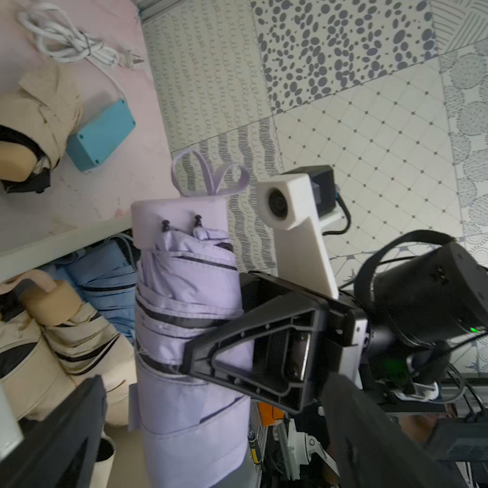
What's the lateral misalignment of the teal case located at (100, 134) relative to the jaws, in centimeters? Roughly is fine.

Lining my fingers up with the teal case located at (100, 134) takes a sideways move of 17 centimeters left.

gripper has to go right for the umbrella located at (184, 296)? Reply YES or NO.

NO.

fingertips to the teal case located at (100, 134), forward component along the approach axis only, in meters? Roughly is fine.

Only counting the approach direction, the teal case located at (100, 134) is forward of the fingertip plane by 0.37 meters.

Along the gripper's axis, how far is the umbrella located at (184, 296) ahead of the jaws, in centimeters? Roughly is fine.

In the gripper's forward direction, the gap from the tips to the umbrella located at (184, 296) measures 5 centimeters.

